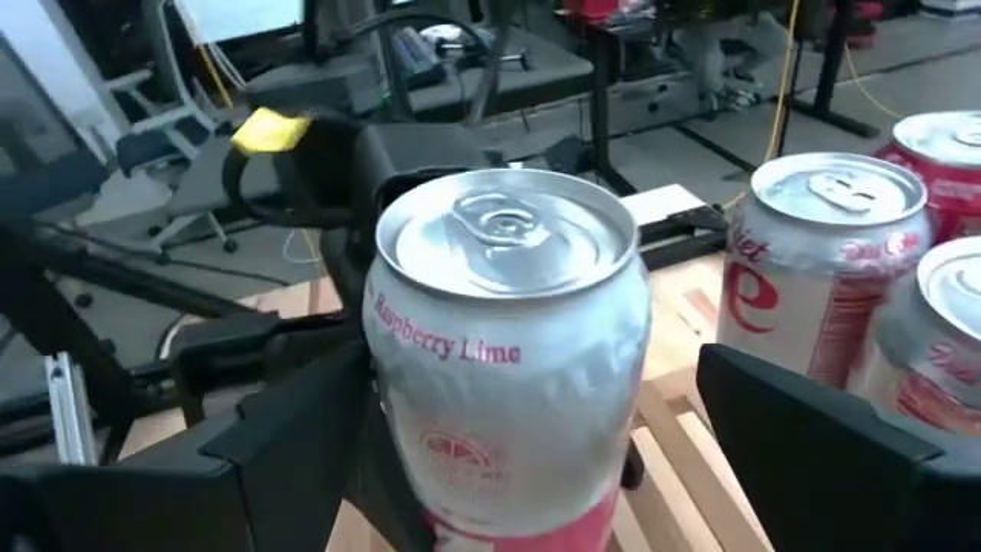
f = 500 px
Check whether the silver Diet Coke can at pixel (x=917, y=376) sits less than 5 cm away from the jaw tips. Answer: nope
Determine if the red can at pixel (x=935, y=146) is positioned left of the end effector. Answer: nope
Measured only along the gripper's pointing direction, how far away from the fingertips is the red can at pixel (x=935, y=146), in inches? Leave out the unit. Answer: 4.1
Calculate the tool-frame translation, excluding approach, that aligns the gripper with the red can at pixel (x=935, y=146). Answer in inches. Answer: right by 6.3, up by 1.4
